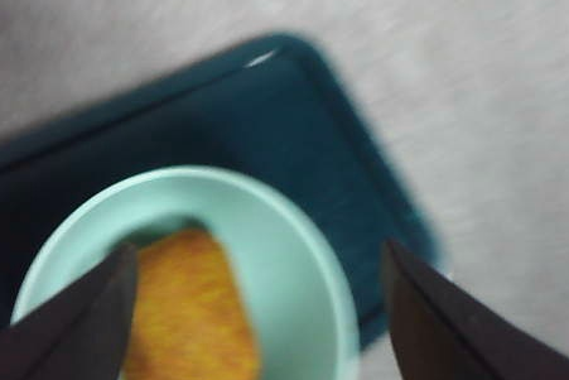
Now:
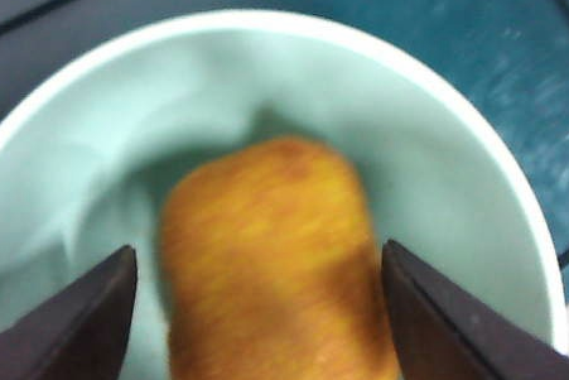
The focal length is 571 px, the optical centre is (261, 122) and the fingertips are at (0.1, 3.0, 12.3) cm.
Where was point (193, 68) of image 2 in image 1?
[151, 195]
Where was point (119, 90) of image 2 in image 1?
[112, 208]
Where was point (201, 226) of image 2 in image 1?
[146, 283]
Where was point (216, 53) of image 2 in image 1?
[165, 188]
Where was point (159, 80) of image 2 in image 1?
[133, 201]
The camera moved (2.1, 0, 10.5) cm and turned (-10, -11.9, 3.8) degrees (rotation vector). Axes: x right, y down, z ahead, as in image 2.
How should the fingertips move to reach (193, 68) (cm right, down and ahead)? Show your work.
Same point in image 1: (151, 195)
Lens distortion: small
Without the rotation = (151, 195) rotated by (10, 11.9, -3.8) degrees = (273, 97)
Shift in x = 273 - 193 = 80 px
Pixels from centre = 273 - 261 = 12 px
Depth = (focal length · move right - pixels from centre · move ahead) / shift = (571 · 2.1 - 12 · 10.5) / 80 = (1199.1 - 126) / 80 = 1073.1 / 80 = 13.4 cm
Right of the camera = (x - centre x) · depth / focal length = (193 - 261) · 13.4 / 571 = -1.6 cm
Down from the camera = (y - centre y) · depth / focal length = (68 - 122) · 13.4 / 571 = -1.3 cm
Offset = (right, down, depth) - fingertips = (-1.6, -1.3, 13.4) - (0.1, 3.0, 12.3) = (-1.7, -4.3, 1.1) cm
Between the fingers? no
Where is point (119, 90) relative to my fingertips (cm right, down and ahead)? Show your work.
Same point in image 1: (112, 208)
Lens distortion: small
Without the rotation = (112, 208) rotated by (10, 11.9, -3.8) degrees = (237, 112)
Shift in x = 237 - 119 = 118 px
Pixels from centre = 237 - 261 = -24 px
Depth = (focal length · move right - pixels from centre · move ahead) / shift = (571 · 2.1 - (-24) · 10.5) / 118 = (1199.1 - (-252)) / 118 = 1451.1 / 118 = 12.3 cm
Right of the camera = (x - centre x) · depth / focal length = (119 - 261) · 12.3 / 571 = -3.1 cm
Down from the camera = (y - centre y) · depth / focal length = (90 - 122) · 12.3 / 571 = -0.7 cm
Offset = (right, down, depth) - fingertips = (-3.1, -0.7, 12.3) - (0.1, 3.0, 12.3) = (-3.2, -3.7, 0.0) cm
Between the fingers? no
